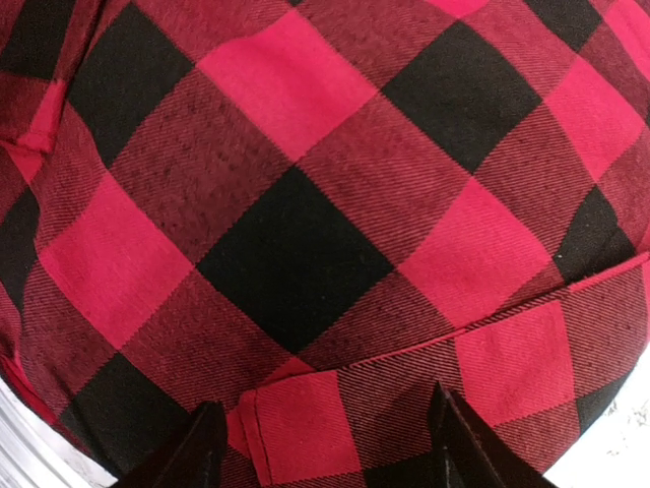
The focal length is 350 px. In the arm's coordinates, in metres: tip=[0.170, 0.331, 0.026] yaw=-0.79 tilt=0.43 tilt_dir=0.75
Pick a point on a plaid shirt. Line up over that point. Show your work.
Plaid shirt: at (297, 212)
Where the gripper would land: (320, 410)
Offset right in the image ≈ -0.006 m
Offset up in the image ≈ 0.059 m
Image right, in the arm's axes = (cos(yaw), sin(yaw)) = (cos(-0.79), sin(-0.79)) = (0.704, -0.710)
Image up, in the arm's axes = (-sin(yaw), cos(yaw)) = (0.710, 0.704)
Move = offset right × image right + offset up × image up = -0.006 × (0.704, -0.710) + 0.059 × (0.710, 0.704) = (0.038, 0.046) m
Goal = tip + move = (0.170, 0.331) + (0.038, 0.046) = (0.208, 0.377) m
Length of the move = √(0.038² + 0.046²) = 0.060 m
Lined up before moving (within 0.02 m)? 0.060 ≥ 0.02, so no
